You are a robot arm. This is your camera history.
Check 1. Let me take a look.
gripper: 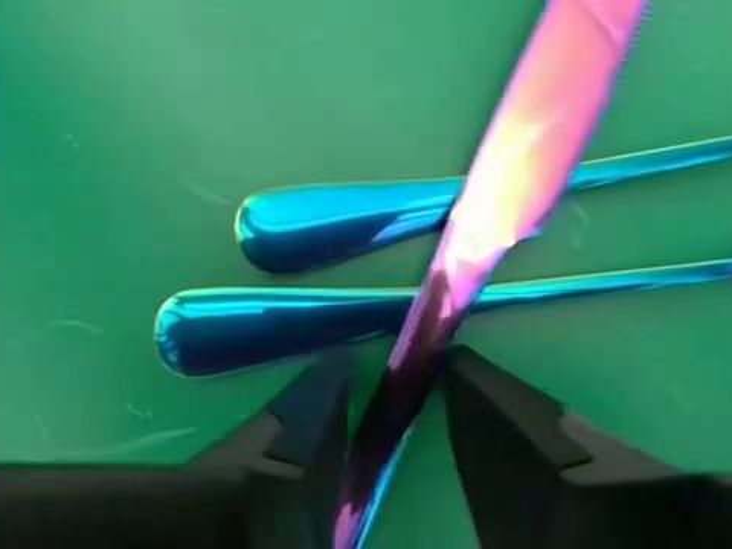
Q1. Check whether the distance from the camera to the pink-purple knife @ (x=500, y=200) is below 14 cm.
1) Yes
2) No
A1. 1)

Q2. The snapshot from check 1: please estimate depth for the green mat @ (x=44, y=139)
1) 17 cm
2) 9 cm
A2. 2)

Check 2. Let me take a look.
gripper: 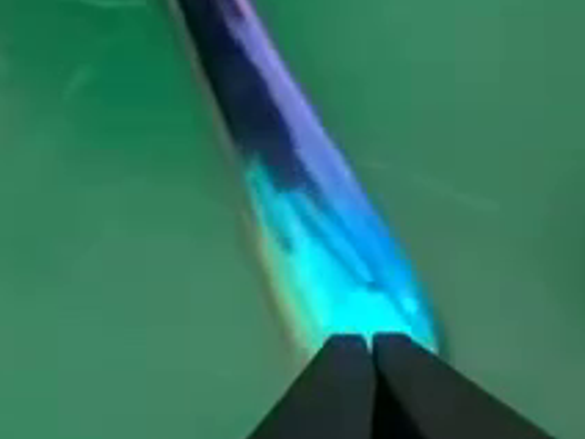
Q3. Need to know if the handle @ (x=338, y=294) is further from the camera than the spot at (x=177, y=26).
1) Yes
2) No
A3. 2)

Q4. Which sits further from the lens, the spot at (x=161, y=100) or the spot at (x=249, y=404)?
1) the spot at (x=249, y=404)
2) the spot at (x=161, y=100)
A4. 2)

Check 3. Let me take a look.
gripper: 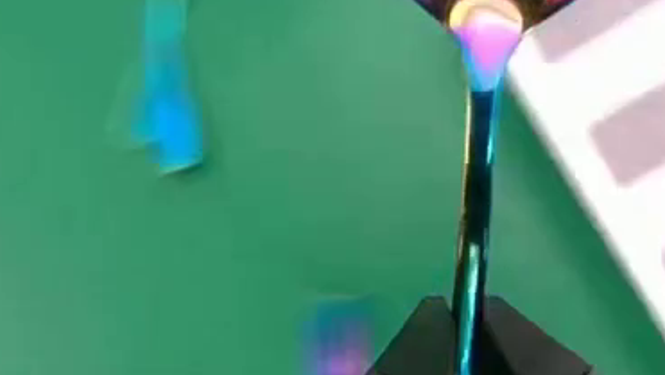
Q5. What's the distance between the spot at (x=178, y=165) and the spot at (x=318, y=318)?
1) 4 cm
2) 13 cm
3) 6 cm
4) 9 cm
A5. 4)

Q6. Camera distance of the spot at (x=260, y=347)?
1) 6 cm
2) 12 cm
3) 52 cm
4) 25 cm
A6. 4)

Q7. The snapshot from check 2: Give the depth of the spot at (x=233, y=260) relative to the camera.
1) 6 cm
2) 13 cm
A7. 2)

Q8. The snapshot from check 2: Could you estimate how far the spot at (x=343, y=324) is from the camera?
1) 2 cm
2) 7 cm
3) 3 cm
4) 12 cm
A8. 4)

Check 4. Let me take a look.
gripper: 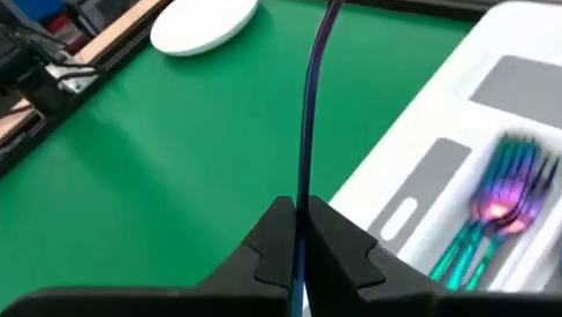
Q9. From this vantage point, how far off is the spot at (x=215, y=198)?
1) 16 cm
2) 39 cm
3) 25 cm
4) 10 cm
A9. 2)

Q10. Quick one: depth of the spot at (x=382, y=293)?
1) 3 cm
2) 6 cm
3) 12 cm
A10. 2)

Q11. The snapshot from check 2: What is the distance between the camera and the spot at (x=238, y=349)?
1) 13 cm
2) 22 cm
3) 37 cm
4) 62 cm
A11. 1)

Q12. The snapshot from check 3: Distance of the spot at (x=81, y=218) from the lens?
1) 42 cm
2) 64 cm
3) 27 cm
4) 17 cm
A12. 3)

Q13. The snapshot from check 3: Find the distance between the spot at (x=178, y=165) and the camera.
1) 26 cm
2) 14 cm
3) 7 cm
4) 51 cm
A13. 1)

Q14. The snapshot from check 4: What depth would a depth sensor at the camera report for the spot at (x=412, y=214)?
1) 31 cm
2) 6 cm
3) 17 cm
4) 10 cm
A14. 1)

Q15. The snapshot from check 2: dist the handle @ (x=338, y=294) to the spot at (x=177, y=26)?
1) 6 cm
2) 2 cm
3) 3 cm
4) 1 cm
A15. 1)

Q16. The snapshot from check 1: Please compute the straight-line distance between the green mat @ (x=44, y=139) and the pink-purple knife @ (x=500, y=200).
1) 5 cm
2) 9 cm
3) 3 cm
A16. 2)

